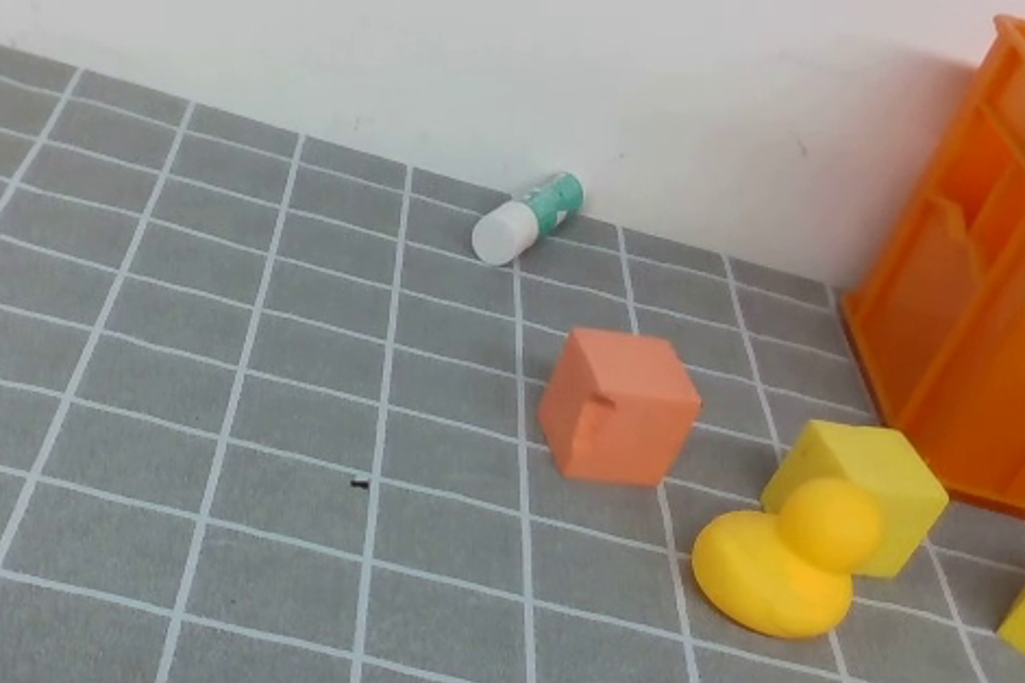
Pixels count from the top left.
Hey, can you tell me if the yellow duck is narrower than 5.4 centimeters? Answer in JSON.
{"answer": true}

In comparison with the orange cube at (616, 412), is the yellow cube at (869, 455) positioned left or right in the photo? Answer in JSON.
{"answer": "right"}

The orange cube at (616, 412) stays put; if you carried the yellow duck there, would you move it right or left across the image? Answer in JSON.
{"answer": "left"}

Is the orange cube at (616, 412) narrower than 11 centimeters or not? Answer in JSON.
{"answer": true}

To reach the orange cube at (616, 412) in this image, which way should the yellow duck go vertically? Answer in JSON.
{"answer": "up"}

On the screen, to get to the yellow cube at (869, 455), which vertical direction does the yellow duck need to take? Answer in JSON.
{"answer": "up"}

